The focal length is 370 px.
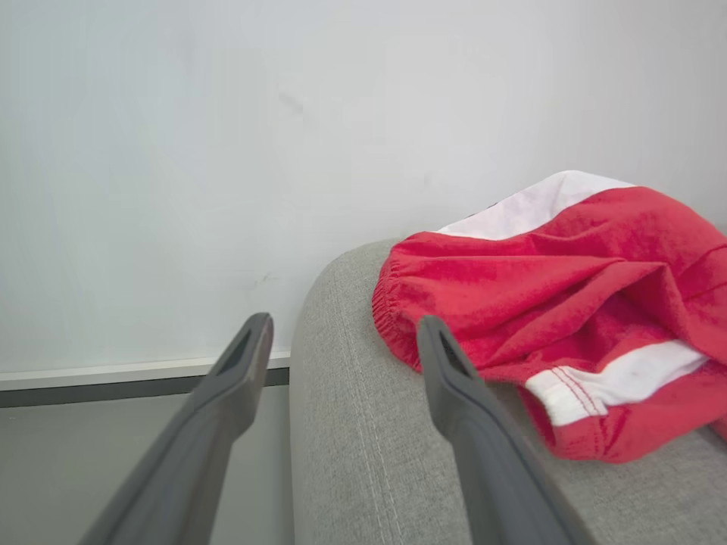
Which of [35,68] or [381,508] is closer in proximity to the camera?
[381,508]

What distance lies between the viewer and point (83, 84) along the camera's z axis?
35.5 centimetres

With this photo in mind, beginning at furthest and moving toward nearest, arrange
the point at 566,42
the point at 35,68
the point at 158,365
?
1. the point at 158,365
2. the point at 566,42
3. the point at 35,68

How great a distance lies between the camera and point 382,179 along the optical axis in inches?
18.53

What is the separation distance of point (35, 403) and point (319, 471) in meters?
0.576

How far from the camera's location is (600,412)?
0.136m

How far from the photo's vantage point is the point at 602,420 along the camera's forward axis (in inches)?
5.37

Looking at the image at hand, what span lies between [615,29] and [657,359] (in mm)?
447

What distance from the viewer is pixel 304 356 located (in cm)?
29.7

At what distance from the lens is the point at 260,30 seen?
367 mm

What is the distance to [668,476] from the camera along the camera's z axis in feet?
0.484

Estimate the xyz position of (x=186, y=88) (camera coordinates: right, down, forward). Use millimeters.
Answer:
(-179, -186, 376)

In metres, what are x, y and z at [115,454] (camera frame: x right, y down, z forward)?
(-0.345, 0.252, 0.473)

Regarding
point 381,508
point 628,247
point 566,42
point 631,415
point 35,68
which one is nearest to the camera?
point 631,415

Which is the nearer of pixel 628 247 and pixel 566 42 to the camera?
pixel 628 247

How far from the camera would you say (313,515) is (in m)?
0.198

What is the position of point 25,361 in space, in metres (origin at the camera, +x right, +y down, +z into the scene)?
(-0.487, 0.127, 0.491)

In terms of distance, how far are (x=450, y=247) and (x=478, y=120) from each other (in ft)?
0.897

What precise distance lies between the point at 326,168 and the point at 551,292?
1.054 feet

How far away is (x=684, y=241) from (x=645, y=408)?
10.3 cm

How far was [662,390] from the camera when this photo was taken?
0.149 m

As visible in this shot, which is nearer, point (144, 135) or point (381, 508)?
point (381, 508)

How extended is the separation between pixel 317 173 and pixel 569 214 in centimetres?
28.9
